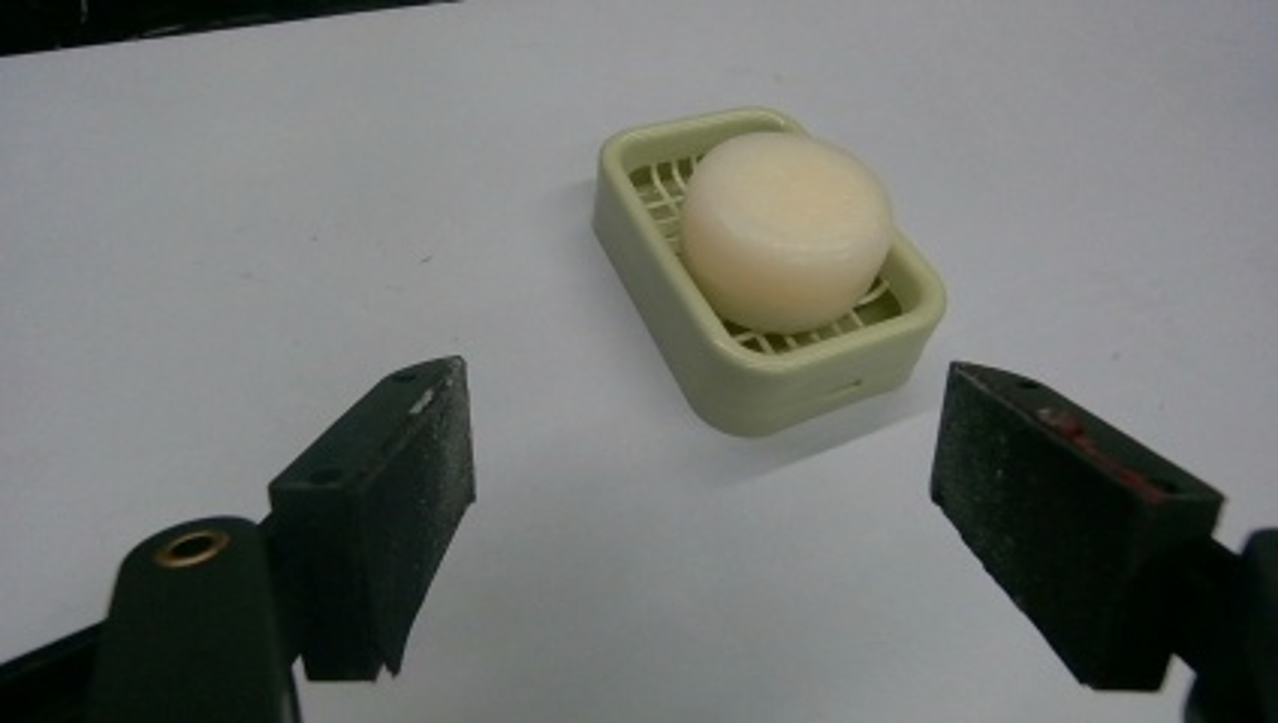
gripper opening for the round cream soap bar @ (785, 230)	0.064 m.
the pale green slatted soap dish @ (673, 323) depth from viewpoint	0.209 m.
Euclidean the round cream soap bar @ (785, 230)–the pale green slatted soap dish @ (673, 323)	0.045 m.
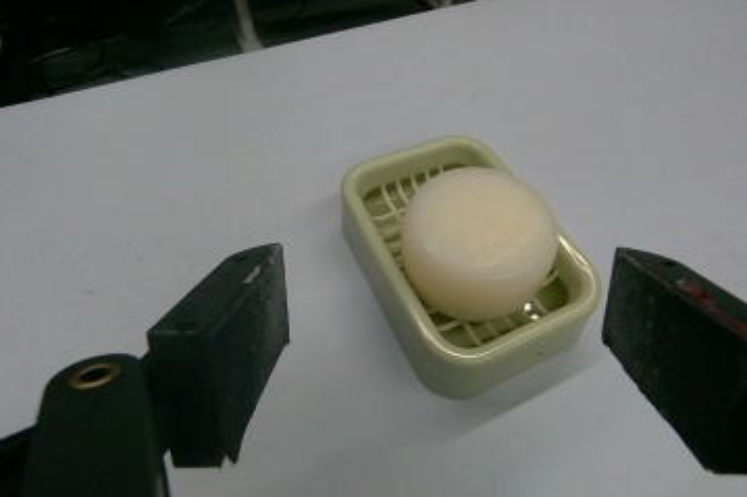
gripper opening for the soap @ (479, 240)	0.064 m.
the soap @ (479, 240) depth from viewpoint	0.180 m.
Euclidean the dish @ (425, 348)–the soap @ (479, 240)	0.048 m.
